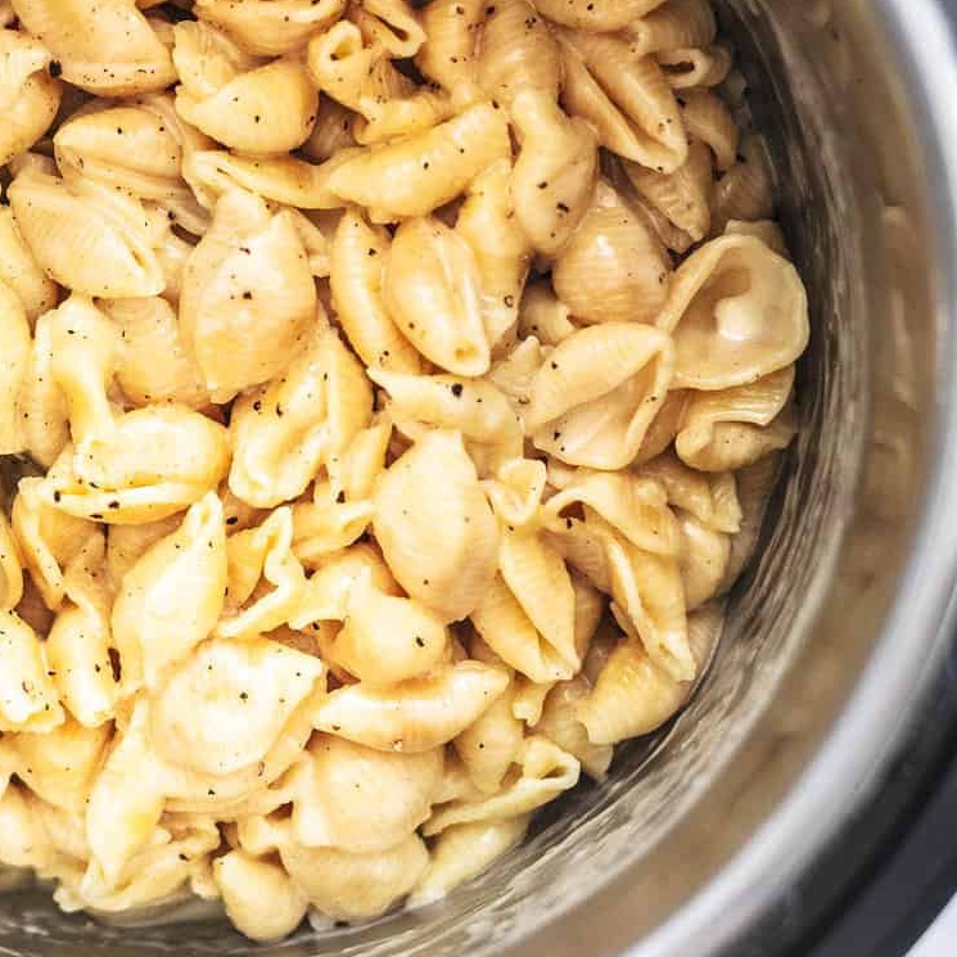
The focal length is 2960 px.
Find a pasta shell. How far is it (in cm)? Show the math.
Position in the image: (245, 294)
Edges: (231, 397), (257, 198)
Apparent size = √((257 − 231)² + (397 − 198)²) = 201 px
Physical size ≈ 3.3 cm
Depth = focal length × physical size / apparent size = 2960 × 3.3 / 201 = 48.6 cm
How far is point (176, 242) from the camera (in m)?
0.50
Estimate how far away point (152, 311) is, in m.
0.50
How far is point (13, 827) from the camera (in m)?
0.49
